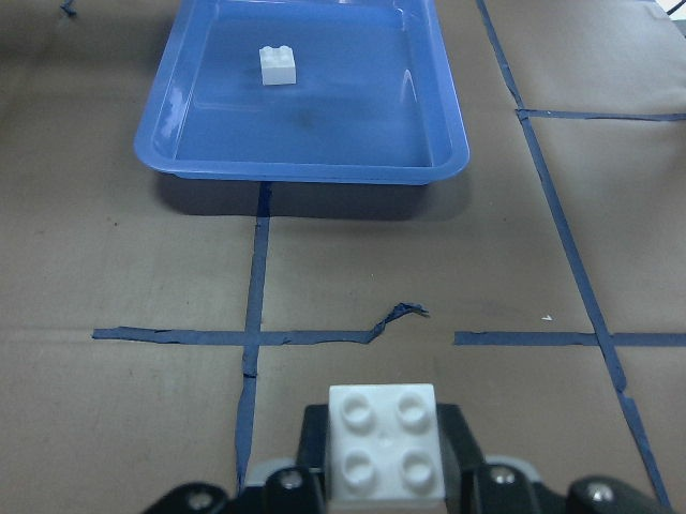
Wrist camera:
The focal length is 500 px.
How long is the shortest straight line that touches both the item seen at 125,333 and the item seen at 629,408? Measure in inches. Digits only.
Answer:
9.6
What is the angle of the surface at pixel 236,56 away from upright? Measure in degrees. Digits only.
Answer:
89
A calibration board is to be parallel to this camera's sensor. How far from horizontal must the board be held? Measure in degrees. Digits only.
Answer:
36
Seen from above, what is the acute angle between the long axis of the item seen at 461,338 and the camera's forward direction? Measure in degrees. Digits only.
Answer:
84
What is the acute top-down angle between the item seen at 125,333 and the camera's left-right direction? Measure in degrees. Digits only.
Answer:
1
